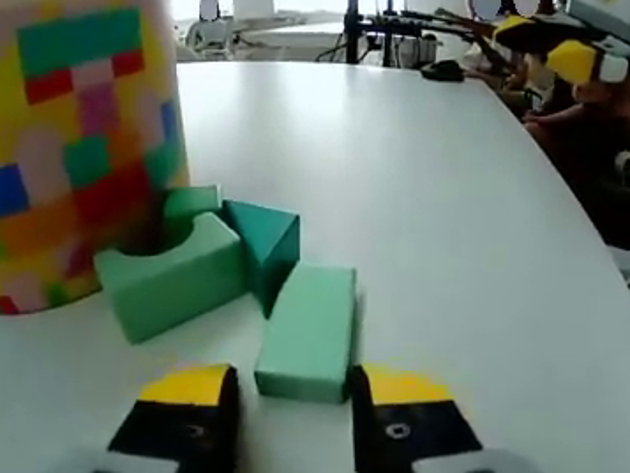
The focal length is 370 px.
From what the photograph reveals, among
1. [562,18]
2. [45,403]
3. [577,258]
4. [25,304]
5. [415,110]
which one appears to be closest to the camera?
[45,403]

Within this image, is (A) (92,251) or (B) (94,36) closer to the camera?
(B) (94,36)

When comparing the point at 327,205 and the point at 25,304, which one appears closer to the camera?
the point at 25,304

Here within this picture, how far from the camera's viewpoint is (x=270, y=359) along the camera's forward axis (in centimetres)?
11.9

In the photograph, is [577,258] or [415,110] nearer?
[577,258]

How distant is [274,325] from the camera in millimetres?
132

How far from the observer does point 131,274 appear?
0.421 ft

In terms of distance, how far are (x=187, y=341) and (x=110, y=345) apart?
0.114 ft

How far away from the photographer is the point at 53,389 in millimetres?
111

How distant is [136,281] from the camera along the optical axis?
12.7 cm

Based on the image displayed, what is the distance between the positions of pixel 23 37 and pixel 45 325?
0.126 metres

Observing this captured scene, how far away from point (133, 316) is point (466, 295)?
5.84 inches

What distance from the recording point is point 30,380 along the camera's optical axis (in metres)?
0.112

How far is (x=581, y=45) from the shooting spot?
0.648ft

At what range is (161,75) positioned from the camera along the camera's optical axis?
6.24 inches

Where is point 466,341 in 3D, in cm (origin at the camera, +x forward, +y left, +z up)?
(14.5, -6.5, -4.5)

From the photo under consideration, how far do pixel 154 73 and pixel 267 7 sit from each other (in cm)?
494.7

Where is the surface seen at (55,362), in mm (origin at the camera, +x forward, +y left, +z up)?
(122, 107, -56)

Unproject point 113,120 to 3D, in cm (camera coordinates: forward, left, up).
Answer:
(13.6, 8.6, 4.8)

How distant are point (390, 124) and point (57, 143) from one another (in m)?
0.332

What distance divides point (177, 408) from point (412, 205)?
19.3 centimetres

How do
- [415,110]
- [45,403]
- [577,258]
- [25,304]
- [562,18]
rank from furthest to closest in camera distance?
[415,110]
[562,18]
[577,258]
[25,304]
[45,403]

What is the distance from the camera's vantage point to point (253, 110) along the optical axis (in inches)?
16.51
